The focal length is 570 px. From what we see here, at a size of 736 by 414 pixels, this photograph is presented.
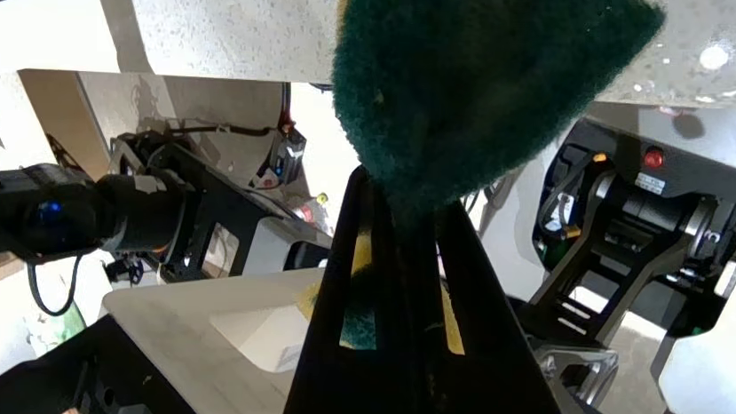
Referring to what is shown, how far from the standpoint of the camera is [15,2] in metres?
0.781

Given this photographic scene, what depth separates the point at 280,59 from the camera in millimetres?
414

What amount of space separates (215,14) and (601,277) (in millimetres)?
679

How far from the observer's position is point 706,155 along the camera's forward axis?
801mm

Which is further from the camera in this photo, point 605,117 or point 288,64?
point 605,117

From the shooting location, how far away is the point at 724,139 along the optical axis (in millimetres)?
790

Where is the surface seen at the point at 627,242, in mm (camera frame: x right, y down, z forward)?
(384, 53, 870)

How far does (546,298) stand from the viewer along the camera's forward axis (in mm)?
832

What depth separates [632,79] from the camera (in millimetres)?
244

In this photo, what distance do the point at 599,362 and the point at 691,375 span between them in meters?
0.223

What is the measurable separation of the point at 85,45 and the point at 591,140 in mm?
719

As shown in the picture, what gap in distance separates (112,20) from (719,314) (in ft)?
2.853

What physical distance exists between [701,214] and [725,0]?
691 mm

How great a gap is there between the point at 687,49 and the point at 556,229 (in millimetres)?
737

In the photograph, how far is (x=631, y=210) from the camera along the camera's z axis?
86.5 centimetres

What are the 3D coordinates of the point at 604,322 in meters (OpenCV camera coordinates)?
(0.320, 0.156, 0.796)

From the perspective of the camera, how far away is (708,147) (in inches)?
31.51

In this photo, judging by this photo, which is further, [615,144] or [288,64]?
[615,144]

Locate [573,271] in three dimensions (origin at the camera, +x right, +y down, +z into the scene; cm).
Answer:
(30.4, 9.6, 87.0)

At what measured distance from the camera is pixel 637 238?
862 mm
